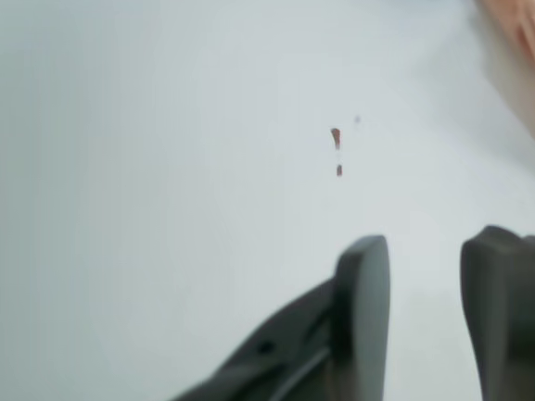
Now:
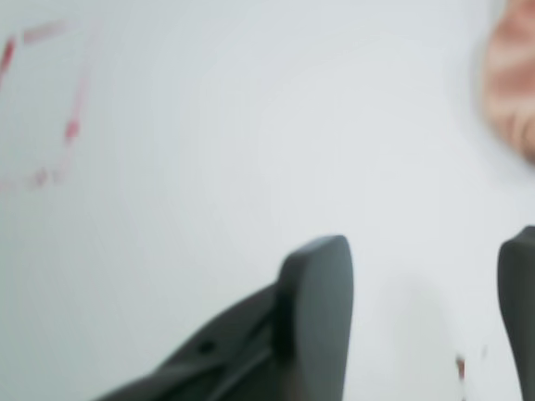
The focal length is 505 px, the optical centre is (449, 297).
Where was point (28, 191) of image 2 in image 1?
out of view
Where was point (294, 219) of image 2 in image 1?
[184, 43]
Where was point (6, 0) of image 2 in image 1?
out of view
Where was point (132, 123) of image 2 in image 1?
out of view
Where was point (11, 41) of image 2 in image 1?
out of view
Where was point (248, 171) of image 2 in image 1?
[141, 12]
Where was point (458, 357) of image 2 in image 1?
[334, 128]
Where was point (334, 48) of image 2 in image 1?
out of view
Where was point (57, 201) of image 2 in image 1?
out of view
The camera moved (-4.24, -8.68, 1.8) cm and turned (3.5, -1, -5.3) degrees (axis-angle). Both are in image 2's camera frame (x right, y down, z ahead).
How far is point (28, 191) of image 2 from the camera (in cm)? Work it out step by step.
Match in image 1: out of view, so can't triangulate
Estimated depth ~ 30.5 cm
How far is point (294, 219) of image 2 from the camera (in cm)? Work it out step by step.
Match in image 1: (184, 43)
Lens distortion: small
With the camera's turn undone = (184, 43) rotated by (-3.5, 1, 5.3) degrees = (225, 61)
Disparity in y = 61 - 219 = -158 px
Pixels from centre = 61 - 297 = -236 px
Depth = (focal length * move down - pixels from centre * move ahead) / disparity = (505 * (-8.68) - (-236) * 1.8) / (-158) = (-4383.4 - (-424.8)) / (-158) = -3958.6 / (-158) = 25.1 cm
